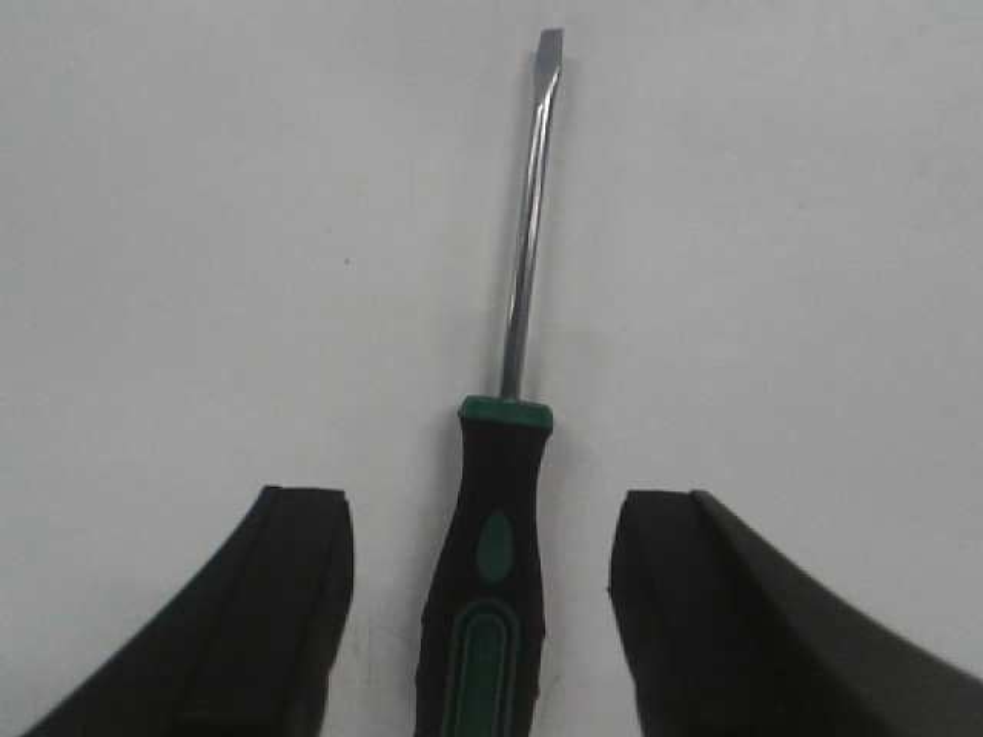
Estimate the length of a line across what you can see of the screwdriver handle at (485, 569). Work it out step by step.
True span ≈ 2.6 cm
Endpoints: (439, 565), (539, 575)
Apparent span = √((539 − 439)² + (575 − 565)²) = 100 px
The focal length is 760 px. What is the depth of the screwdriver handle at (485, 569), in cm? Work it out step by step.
Depth = focal length × true span / apparent span = 760 × 2.6 / 100 = 19.8 cm
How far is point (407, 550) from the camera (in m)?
0.215
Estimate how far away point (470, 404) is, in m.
0.197
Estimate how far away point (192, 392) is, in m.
0.216
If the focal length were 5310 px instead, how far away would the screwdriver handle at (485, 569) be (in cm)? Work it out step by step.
Depth = focal length × true span / apparent span = 5310 × 2.6 / 100 = 138.1 cm
